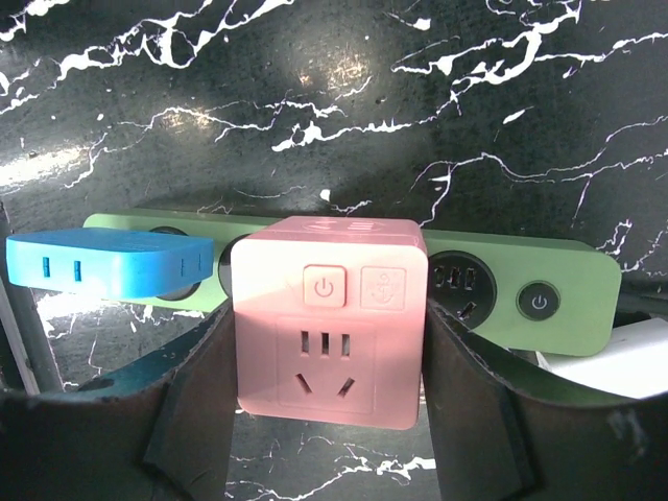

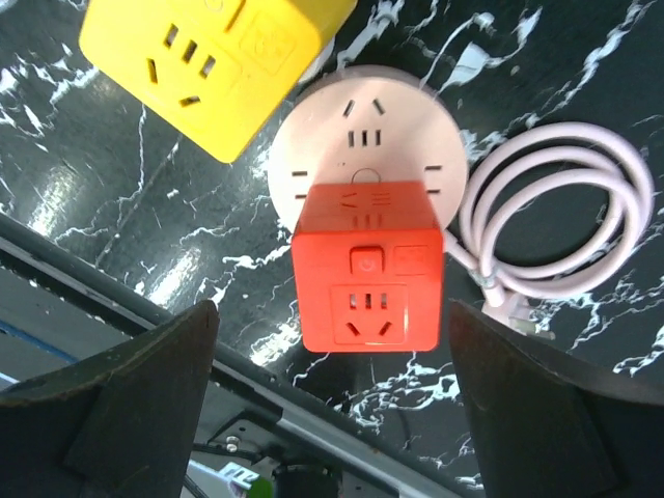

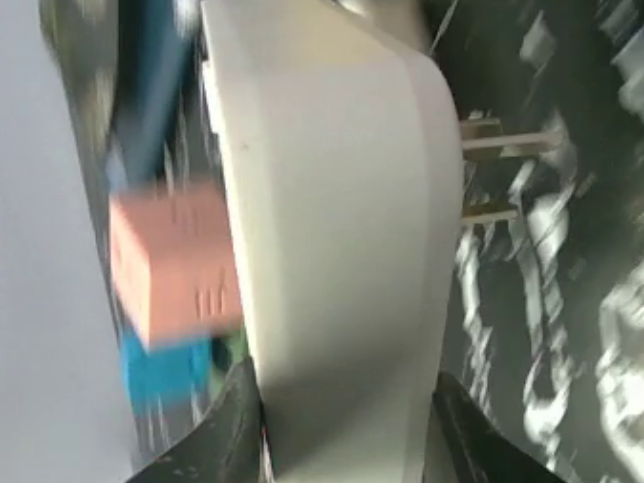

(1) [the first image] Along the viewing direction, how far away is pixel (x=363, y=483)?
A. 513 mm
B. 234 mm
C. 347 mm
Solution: B
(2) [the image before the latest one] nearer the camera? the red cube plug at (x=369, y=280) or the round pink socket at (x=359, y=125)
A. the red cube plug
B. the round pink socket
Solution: A
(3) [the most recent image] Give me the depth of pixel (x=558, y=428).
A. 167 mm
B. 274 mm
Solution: B
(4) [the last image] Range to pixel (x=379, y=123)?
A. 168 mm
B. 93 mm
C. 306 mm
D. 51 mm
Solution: B
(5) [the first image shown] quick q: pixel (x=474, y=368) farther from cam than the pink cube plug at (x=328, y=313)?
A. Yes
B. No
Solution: B
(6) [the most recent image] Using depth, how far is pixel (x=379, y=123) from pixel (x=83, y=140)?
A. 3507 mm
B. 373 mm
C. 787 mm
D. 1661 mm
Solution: C
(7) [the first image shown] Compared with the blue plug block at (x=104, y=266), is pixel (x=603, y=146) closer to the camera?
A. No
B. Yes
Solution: A
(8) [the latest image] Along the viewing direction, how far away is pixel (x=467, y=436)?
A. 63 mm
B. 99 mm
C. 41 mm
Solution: B
